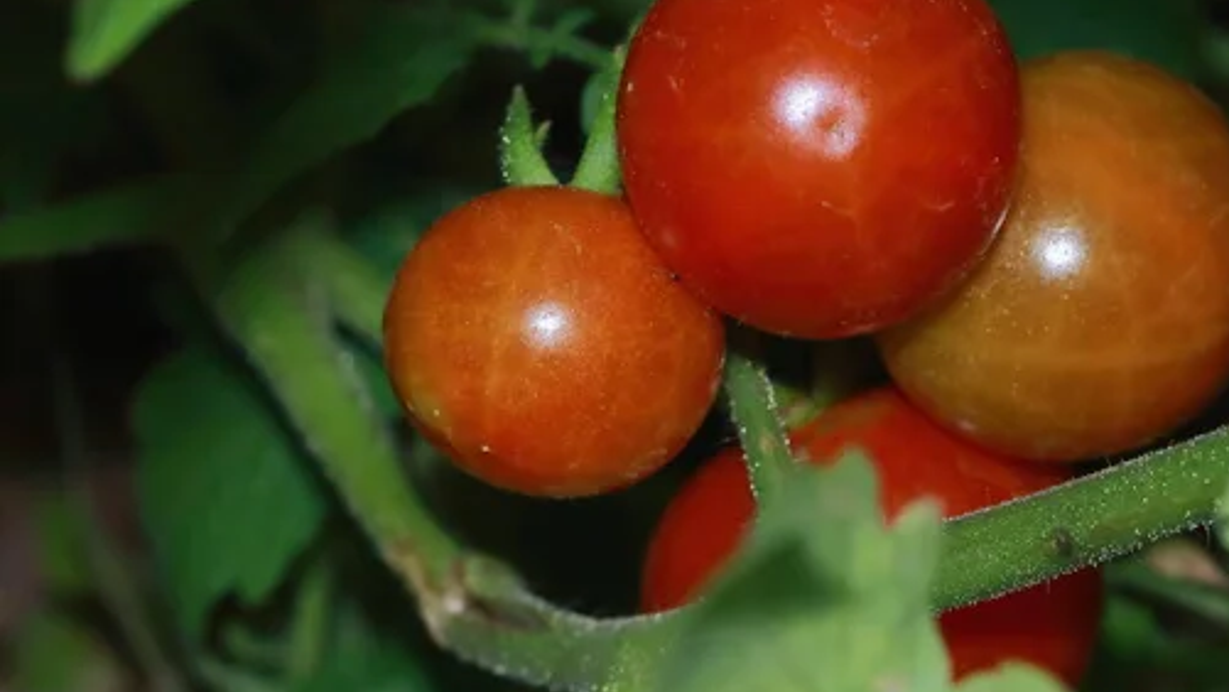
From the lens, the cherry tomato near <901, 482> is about 184 millimeters away.
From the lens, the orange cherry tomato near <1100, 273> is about 182 millimeters away.
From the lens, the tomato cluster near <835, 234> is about 171 millimeters away.
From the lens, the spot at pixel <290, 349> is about 218 millimeters away.
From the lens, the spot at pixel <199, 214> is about 225 millimeters away.
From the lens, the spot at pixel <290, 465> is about 227 millimeters away.
